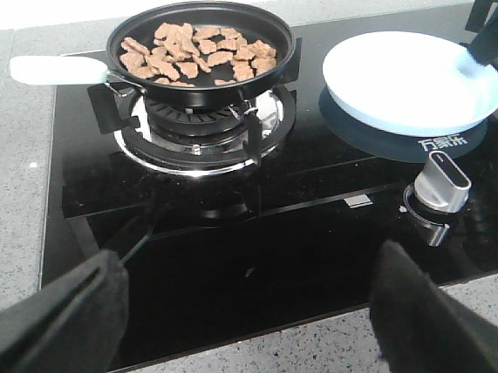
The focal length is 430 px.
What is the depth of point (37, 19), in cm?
59.6
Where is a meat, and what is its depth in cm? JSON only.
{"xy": [221, 57], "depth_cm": 39.4}
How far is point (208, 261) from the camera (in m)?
0.32
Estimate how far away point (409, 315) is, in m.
0.09
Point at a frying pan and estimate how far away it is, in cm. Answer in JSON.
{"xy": [255, 23], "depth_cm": 42.6}
